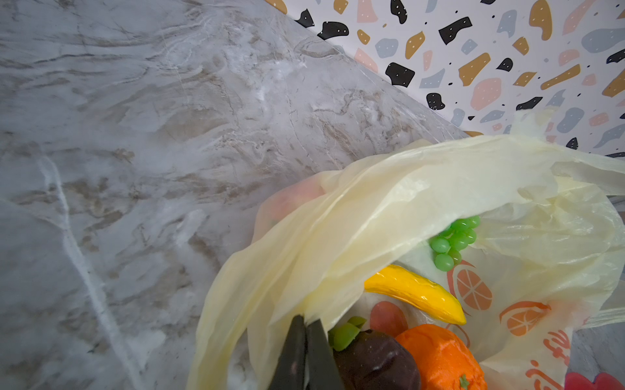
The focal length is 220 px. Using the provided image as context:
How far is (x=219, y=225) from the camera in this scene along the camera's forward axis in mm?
167

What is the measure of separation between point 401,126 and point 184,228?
32.8 centimetres

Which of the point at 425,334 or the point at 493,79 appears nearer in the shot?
the point at 425,334

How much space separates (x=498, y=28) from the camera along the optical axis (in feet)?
1.135

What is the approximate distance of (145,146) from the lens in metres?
0.167

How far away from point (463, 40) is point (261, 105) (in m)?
0.367

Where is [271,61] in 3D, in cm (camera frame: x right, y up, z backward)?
(-4.6, 16.3, -27.0)

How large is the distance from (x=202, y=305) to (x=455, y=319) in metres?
0.220

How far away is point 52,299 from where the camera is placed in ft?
0.382

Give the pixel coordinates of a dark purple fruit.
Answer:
[375, 364]

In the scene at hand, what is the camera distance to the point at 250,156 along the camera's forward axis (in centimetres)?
20.3

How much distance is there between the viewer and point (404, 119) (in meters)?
0.359

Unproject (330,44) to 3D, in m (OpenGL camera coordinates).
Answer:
(0.034, 0.237, -0.351)

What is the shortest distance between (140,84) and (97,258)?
137mm

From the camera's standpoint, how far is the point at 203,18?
9.82 inches

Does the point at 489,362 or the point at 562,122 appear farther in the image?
the point at 562,122

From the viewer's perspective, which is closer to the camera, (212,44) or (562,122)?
(212,44)

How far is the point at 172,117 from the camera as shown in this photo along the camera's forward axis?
18.6 centimetres
